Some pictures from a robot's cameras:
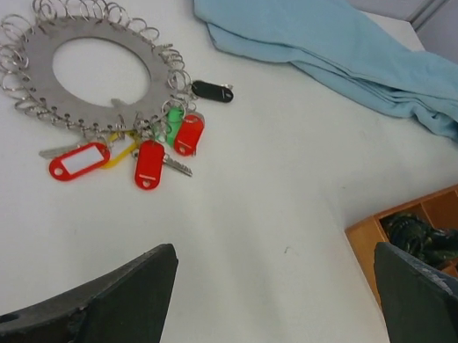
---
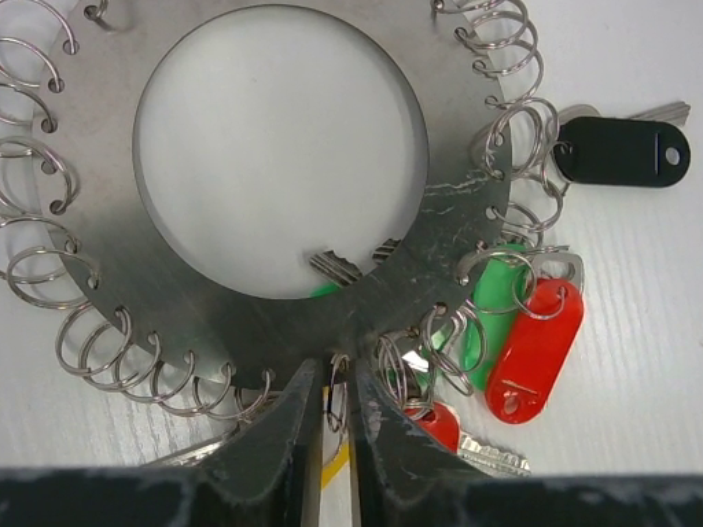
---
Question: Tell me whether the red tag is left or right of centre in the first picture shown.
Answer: left

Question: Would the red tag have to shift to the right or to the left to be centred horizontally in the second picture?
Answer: left

